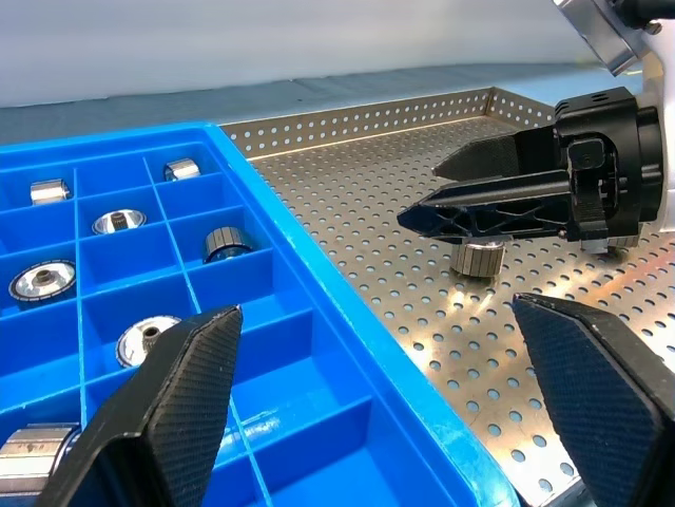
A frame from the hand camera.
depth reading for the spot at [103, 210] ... 26.5 centimetres
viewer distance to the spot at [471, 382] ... 22.8 centimetres
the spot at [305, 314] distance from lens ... 20.2 centimetres
